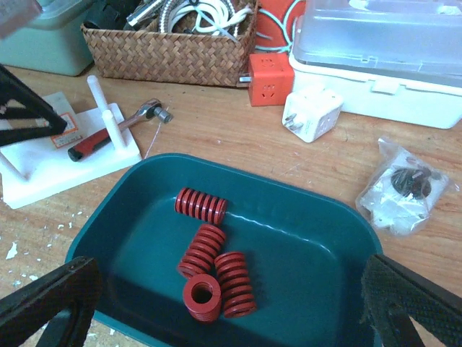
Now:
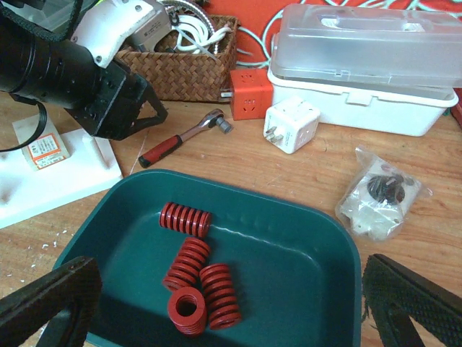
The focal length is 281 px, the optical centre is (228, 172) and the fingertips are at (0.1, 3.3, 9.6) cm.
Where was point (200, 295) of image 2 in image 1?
[216, 282]
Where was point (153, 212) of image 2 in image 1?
[168, 197]
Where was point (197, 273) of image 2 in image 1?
[212, 260]
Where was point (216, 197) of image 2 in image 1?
[233, 184]
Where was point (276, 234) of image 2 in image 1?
[293, 224]
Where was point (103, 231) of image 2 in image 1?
[118, 214]
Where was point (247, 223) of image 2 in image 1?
[264, 211]
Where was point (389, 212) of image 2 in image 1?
[414, 206]
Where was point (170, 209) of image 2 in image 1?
[186, 194]
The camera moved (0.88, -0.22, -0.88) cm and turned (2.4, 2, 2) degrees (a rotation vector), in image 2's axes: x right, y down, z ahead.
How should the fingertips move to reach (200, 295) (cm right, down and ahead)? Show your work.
Same point in image 1: (216, 282)
Lens distortion: small
Corrected for the turn = (216, 282) rotated by (-2.4, -2, -2) degrees = (210, 297)
Shift in x = 210 - 200 = 10 px
Pixels from centre = 210 - 228 = -18 px
Depth = (focal length * move right - pixels from centre * move ahead) / shift = (281 * 0.88 - (-18) * (-0.88)) / 10 = (247.28 - 15.84) / 10 = 231.44 / 10 = 23.1 cm
Right of the camera = (x - centre x) * depth / focal length = (200 - 228) * 23.1 / 281 = -2.3 cm
Down from the camera = (y - centre y) * depth / focal length = (295 - 172) * 23.1 / 281 = 10.1 cm
Offset = (right, down, depth) - fingertips = (-2.3, 10.1, 23.1) - (0.1, 3.3, 9.6) = (-2.4, 6.8, 13.5) cm
If I closed now, would that point be between the fingertips? no
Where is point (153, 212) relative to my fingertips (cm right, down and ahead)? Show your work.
Same point in image 1: (168, 197)
Lens distortion: small
Corrected for the turn = (168, 197) rotated by (-2.4, -2, -2) degrees = (158, 211)
Shift in x = 158 - 153 = 5 px, too small to triangulate
Depth ~ 33.0 cm
Right of the camera = (x - centre x) * depth / focal length = (153 - 228) * 33.0 / 281 = -8.8 cm
Down from the camera = (y - centre y) * depth / focal length = (212 - 172) * 33.0 / 281 = 4.7 cm
Offset = (right, down, depth) - fingertips = (-8.8, 4.7, 33.0) - (0.1, 3.3, 9.6) = (-8.9, 1.4, 23.4) cm
If I closed now, would that point be between the fingertips? no
